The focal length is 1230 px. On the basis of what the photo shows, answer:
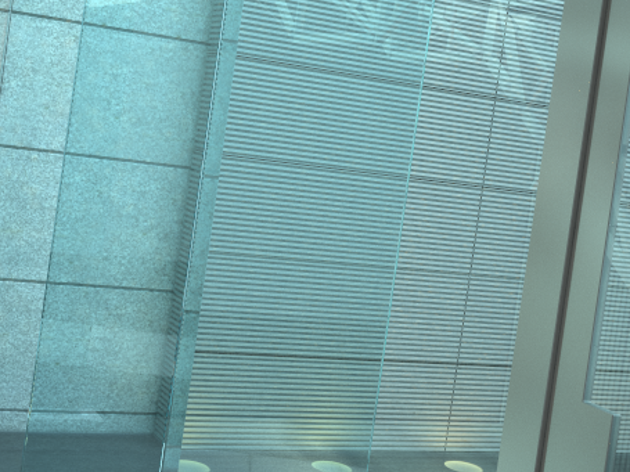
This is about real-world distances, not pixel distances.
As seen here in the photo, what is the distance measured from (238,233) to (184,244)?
0.24m

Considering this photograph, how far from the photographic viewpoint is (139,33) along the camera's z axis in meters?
2.39

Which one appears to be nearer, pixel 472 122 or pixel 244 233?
pixel 472 122

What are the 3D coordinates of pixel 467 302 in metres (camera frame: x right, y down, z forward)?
(0.15, 0.07, 1.24)

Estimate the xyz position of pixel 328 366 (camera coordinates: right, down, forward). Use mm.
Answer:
(17, 158, 1513)

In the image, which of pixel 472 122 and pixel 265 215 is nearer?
pixel 472 122

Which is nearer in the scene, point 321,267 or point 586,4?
point 586,4

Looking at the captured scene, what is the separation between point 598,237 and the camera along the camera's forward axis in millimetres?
1051

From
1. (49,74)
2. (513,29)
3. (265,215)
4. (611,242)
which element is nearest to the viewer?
(611,242)

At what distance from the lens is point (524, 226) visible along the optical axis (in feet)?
3.82

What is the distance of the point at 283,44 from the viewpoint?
68.2 inches

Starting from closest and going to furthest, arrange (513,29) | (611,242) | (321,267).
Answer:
(611,242) < (513,29) < (321,267)

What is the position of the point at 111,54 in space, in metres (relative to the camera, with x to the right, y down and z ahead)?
(-0.43, -0.38, 2.56)

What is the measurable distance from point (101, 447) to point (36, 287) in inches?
28.4

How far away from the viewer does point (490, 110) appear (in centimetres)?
123

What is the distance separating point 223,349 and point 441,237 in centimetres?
62

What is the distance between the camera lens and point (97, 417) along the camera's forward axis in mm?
2387

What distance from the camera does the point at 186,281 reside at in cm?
201

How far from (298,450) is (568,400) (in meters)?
0.57

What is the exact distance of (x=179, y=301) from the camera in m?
2.03

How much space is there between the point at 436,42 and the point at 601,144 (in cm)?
33

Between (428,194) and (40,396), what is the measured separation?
170 cm

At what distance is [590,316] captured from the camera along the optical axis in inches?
41.5
